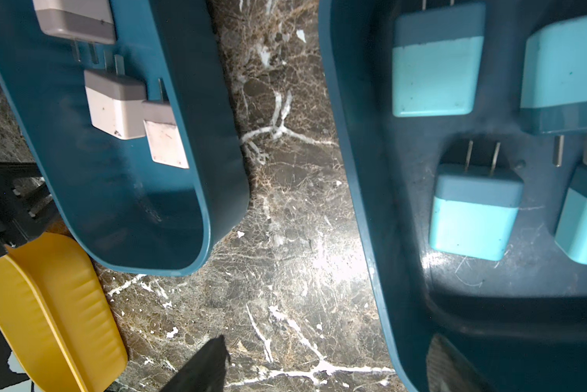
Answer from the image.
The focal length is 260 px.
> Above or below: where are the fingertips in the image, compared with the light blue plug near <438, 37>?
Below
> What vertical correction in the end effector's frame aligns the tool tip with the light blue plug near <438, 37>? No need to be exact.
97 millimetres up
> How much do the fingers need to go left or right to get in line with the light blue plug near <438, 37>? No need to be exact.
55 millimetres right
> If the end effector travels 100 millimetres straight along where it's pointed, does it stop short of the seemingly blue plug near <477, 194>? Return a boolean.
False
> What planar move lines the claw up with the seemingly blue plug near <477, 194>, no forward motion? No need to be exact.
84 millimetres right, 26 millimetres up
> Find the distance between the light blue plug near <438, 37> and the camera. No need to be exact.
Approximately 126 millimetres
